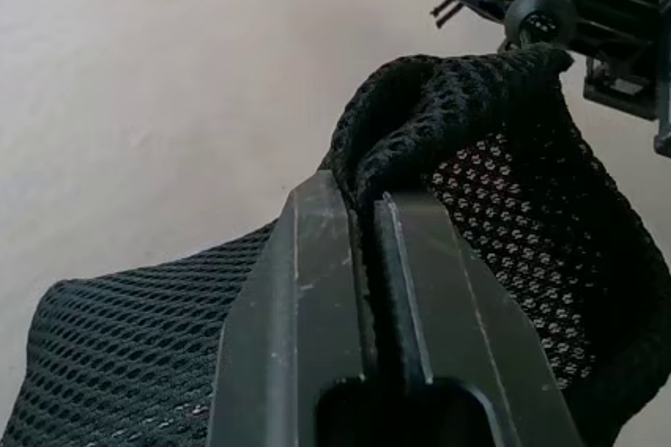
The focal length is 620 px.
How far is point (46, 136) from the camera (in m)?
0.20
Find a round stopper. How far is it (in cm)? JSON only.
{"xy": [539, 13], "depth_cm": 18.2}
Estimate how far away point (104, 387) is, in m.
0.12
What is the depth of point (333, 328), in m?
0.06
